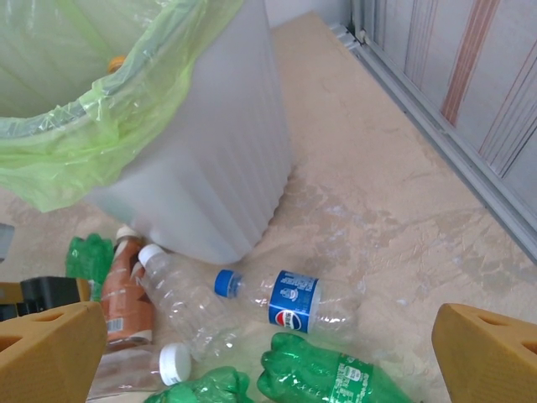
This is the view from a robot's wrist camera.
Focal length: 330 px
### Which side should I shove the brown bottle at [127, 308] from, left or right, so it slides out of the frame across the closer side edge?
Right.

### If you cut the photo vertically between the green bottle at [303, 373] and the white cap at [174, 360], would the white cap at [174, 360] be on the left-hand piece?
Yes.

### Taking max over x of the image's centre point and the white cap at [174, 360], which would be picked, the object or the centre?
The centre.

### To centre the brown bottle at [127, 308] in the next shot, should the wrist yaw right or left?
Left.

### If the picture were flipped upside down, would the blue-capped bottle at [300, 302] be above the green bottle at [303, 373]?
No.

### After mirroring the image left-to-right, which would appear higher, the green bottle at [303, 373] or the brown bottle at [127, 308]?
The brown bottle.

